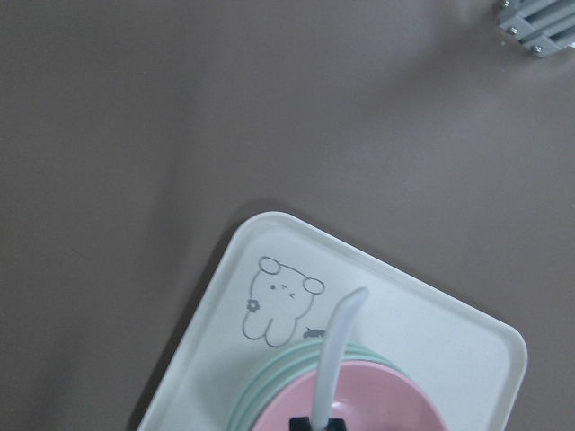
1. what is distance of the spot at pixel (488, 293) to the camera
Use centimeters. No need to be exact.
39 cm.
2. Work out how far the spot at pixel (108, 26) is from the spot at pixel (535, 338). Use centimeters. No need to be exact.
46 cm.
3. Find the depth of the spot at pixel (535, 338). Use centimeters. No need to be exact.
41 cm.
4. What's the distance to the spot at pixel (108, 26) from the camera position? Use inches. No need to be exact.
12 in.
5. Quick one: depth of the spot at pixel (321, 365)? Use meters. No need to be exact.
0.25 m.
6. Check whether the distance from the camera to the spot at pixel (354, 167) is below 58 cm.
Yes.
